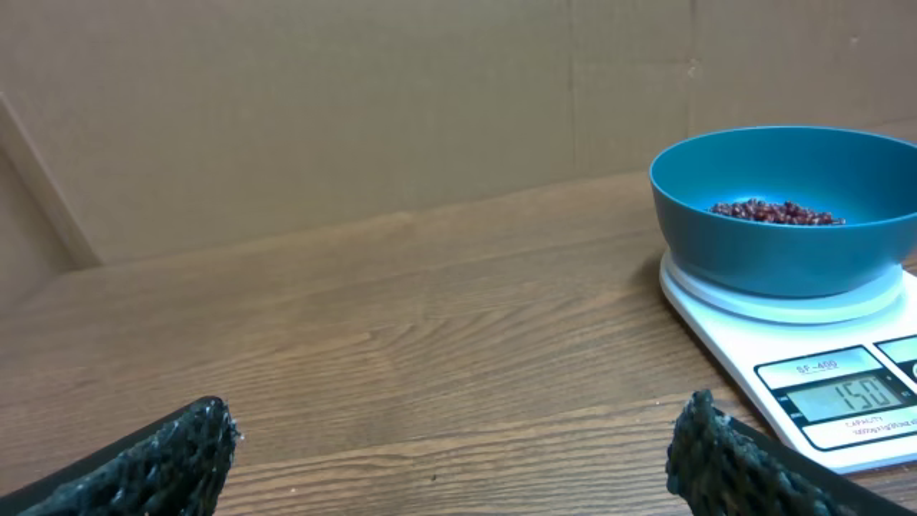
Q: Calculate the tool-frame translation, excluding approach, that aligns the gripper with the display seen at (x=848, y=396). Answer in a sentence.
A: To center the display seen at (x=848, y=396) on the tool axis, the gripper moves 0.212 m to the right and 0.105 m down.
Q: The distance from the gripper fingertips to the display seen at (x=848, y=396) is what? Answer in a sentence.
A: Distance from the claw tips to the display seen at (x=848, y=396) is estimated at 0.266 m.
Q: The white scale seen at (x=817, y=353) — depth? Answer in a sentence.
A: The white scale has a depth from the camera of 0.273 m.
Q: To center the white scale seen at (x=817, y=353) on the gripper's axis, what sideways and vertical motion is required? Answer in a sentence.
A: To line the gripper up with the white scale seen at (x=817, y=353) in its own frame, it should move 0.212 m to the right and 0.098 m down.
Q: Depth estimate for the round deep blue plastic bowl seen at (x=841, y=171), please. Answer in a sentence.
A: Seen from the camera, the round deep blue plastic bowl lies at a depth of 0.344 m.
